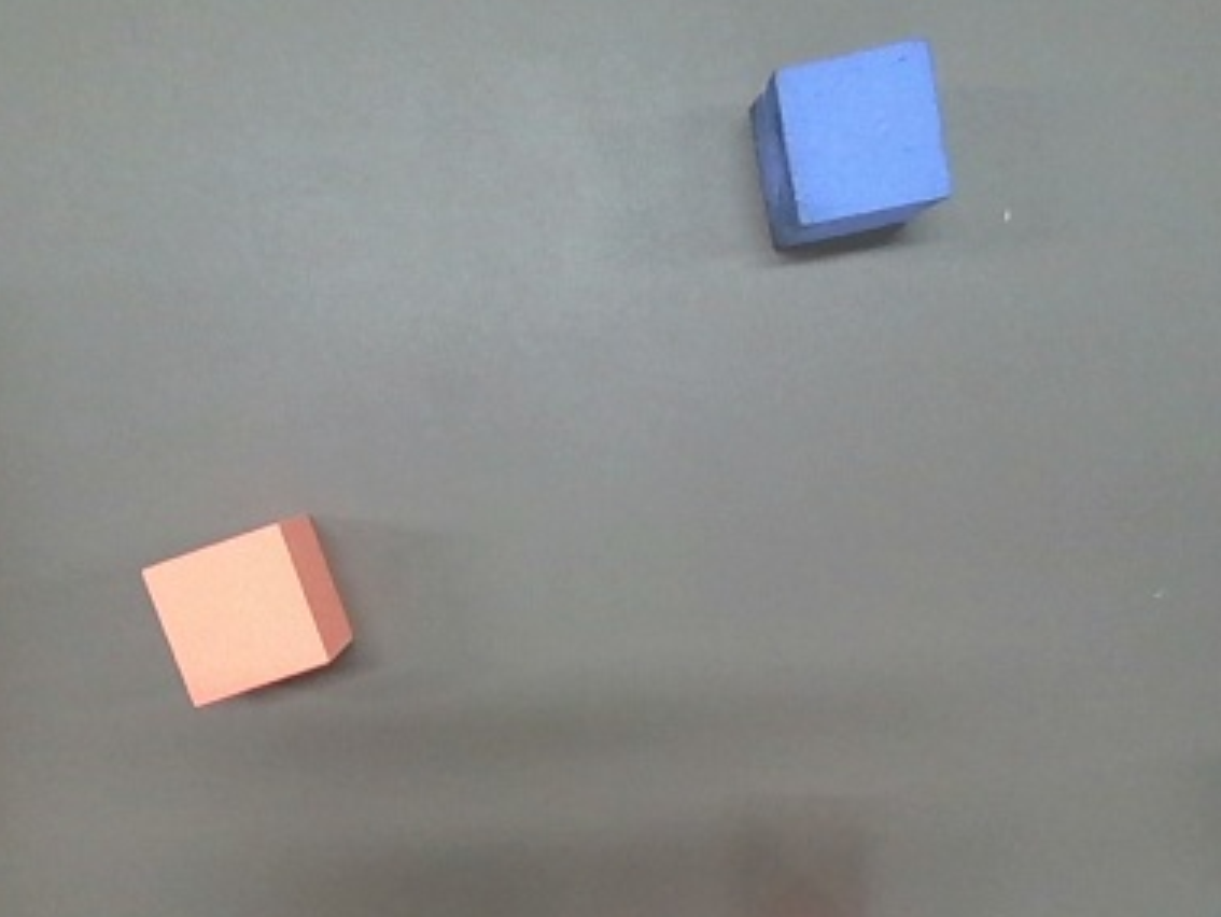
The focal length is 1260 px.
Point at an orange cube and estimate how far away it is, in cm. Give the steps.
Position in the image: (253, 618)
Edges: (168, 639), (333, 582)
Size in pixels = sqrt((333 - 168)^2 + (639 - 582)^2) = 175 px
Actual size: about 7.3 cm
Depth = focal length * actual size / size in pixels = 1260 * 7.3 / 175 = 52.6 cm
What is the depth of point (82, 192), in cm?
53.7
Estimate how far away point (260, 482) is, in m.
0.56
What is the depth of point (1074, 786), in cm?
57.1
